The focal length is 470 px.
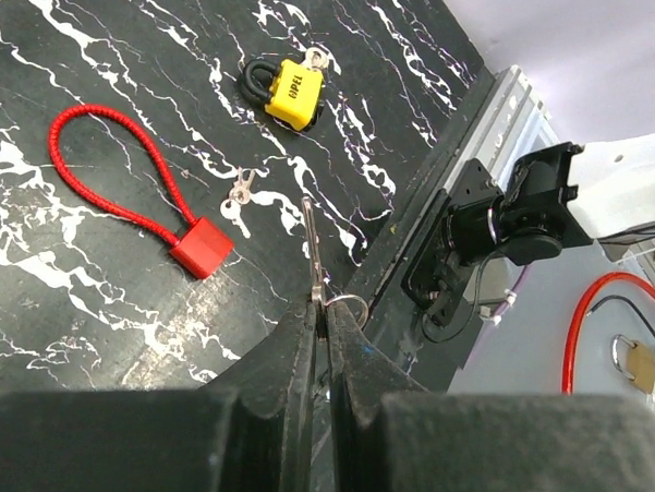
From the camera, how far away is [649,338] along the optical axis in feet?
2.429

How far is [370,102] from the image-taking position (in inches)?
18.65

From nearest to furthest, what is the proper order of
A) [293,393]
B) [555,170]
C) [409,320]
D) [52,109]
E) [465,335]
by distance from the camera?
[293,393] → [52,109] → [555,170] → [409,320] → [465,335]

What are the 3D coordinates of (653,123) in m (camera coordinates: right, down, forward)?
(0.426, -0.159, 0.610)

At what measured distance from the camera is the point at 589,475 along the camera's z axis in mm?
30

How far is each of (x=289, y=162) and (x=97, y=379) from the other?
0.724ft

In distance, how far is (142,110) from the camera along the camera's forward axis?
336 millimetres

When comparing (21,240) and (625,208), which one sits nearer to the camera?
(21,240)

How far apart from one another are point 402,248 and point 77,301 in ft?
0.956

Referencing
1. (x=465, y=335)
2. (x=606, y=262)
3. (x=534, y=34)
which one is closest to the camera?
(x=465, y=335)

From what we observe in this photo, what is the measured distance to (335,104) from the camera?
446 mm

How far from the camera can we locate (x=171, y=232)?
324 millimetres

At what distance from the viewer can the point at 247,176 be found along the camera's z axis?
37.7 cm

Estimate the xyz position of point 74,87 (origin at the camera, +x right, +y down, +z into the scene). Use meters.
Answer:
(-0.168, -0.105, 0.312)

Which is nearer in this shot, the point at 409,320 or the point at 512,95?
the point at 409,320

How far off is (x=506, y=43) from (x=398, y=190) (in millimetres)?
311

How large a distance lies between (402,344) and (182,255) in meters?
0.227

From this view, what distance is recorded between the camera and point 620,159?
0.354 meters

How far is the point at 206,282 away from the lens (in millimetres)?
342

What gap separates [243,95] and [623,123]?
52.8 cm

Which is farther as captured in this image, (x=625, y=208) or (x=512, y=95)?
(x=512, y=95)

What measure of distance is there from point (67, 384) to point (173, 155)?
0.168m

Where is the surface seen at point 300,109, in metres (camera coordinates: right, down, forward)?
(-0.022, -0.111, 0.385)
